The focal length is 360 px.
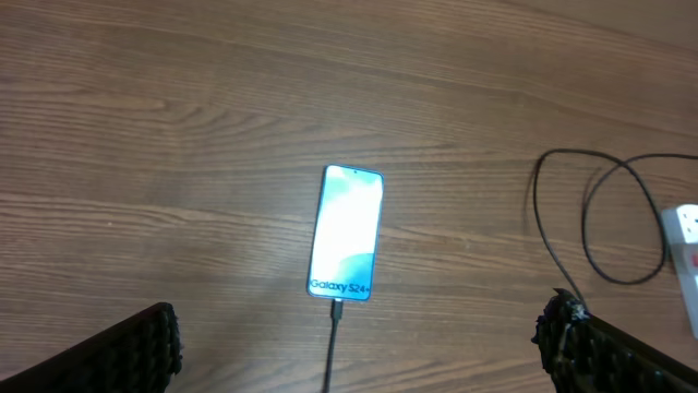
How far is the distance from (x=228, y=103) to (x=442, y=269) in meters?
0.34

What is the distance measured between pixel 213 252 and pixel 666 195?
70.9 centimetres

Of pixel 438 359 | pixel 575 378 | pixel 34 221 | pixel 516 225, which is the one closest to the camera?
pixel 575 378

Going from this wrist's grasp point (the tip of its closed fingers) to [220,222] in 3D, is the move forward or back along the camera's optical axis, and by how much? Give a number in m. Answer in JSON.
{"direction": "forward", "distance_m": 0.303}

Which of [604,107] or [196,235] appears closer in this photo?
[196,235]

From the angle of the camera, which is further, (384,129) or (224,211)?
(384,129)

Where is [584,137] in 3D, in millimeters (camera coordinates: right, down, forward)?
(372, -96, 559)

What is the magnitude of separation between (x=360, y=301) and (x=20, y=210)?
368mm

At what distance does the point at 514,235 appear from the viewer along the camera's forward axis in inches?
19.48

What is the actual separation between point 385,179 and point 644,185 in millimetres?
450

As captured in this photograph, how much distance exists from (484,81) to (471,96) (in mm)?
37

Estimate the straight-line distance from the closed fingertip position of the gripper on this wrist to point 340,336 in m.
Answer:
0.34

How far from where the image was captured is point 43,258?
1.148 ft

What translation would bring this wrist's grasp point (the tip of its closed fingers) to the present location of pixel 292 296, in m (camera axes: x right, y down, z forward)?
(-0.065, 0.079, 0.310)

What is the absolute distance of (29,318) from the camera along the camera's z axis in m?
0.34

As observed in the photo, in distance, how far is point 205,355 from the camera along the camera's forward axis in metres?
0.37

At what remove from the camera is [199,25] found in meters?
0.43

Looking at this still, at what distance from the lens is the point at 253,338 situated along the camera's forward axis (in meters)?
0.39

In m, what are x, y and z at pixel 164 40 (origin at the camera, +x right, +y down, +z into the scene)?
(-0.221, -0.185, 0.417)

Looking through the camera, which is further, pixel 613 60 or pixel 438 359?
pixel 613 60

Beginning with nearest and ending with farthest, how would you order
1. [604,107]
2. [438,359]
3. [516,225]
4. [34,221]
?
[34,221], [438,359], [516,225], [604,107]

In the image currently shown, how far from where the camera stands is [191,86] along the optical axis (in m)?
0.42

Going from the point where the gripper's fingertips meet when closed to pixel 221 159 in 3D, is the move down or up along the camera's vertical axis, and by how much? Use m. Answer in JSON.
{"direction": "up", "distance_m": 0.077}

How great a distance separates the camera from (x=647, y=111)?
0.61 meters

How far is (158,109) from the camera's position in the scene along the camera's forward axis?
0.40m

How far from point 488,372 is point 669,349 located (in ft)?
1.04

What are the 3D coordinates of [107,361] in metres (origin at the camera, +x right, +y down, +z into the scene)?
(-0.048, 0.033, 0.069)
